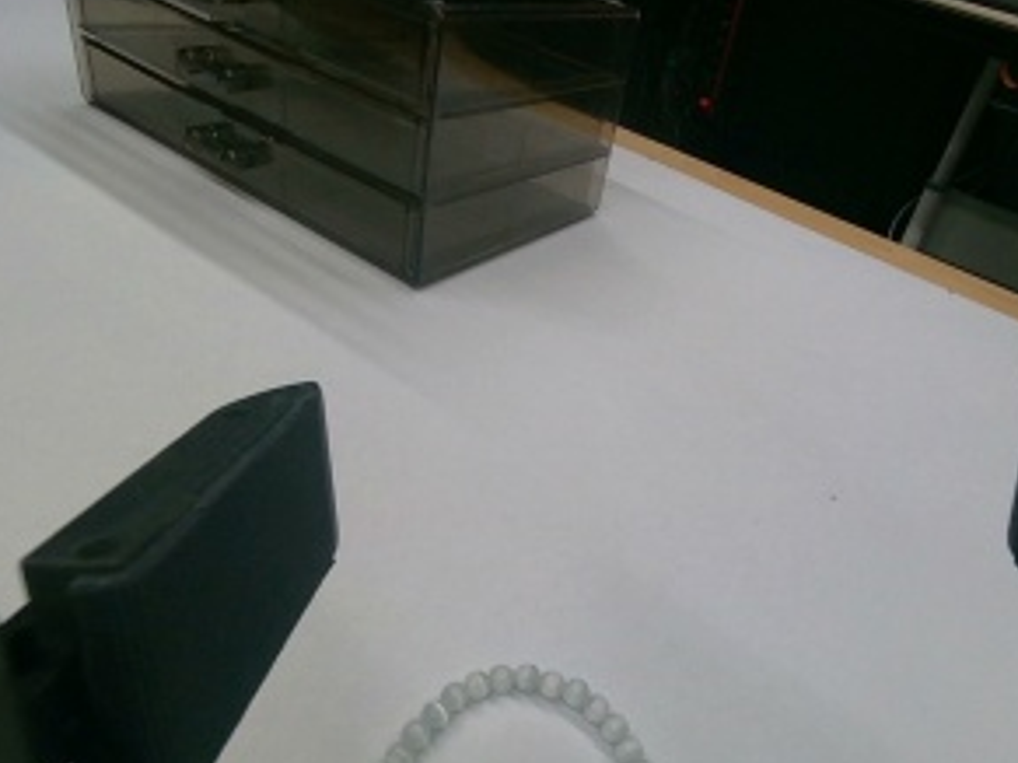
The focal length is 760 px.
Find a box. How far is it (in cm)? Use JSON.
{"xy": [390, 85], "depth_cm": 27.2}
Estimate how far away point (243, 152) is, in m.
0.333
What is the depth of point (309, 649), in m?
0.168
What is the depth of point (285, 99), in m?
0.306
